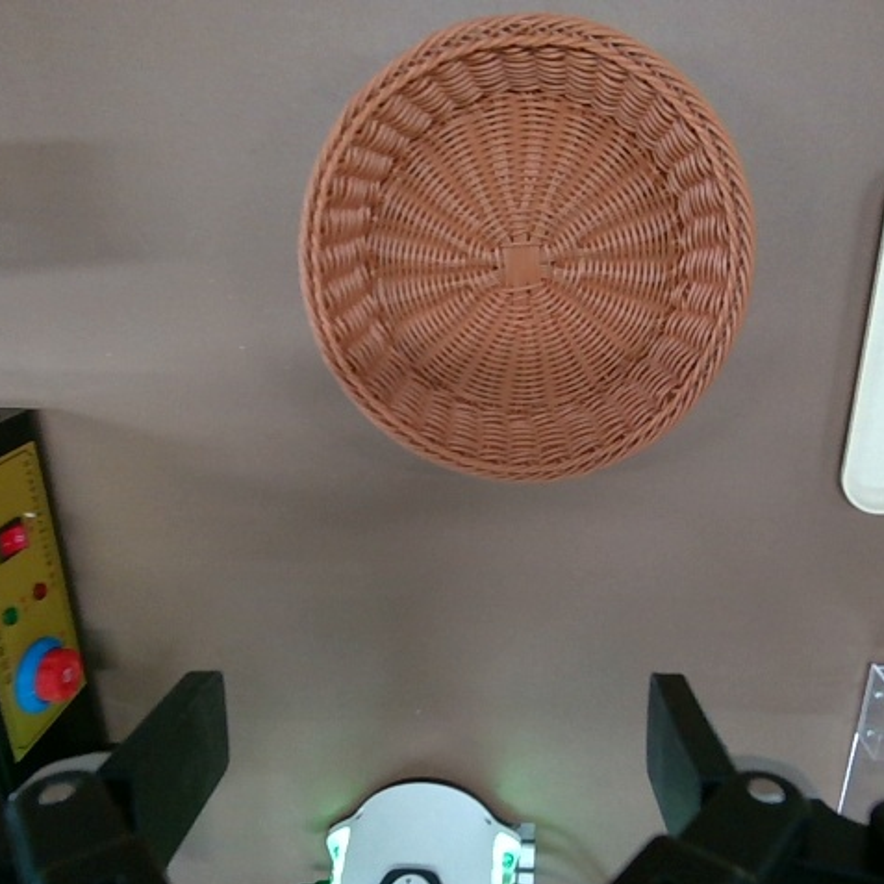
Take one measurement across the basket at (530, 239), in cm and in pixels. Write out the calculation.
Real span ≈ 28.6 cm
Edges: (301, 247), (751, 247)
Span in pixels = 751 - 301 = 450 px
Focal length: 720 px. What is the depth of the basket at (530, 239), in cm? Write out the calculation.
Depth = focal length · real span / span in pixels = 720 · 28.6 / 450 = 45.8 cm
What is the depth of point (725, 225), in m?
0.451
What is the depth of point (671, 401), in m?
0.492
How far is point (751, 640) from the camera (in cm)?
61.9
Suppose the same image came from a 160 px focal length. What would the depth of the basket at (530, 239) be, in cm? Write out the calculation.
Depth = focal length · real span / span in pixels = 160 · 28.6 / 450 = 10.2 cm
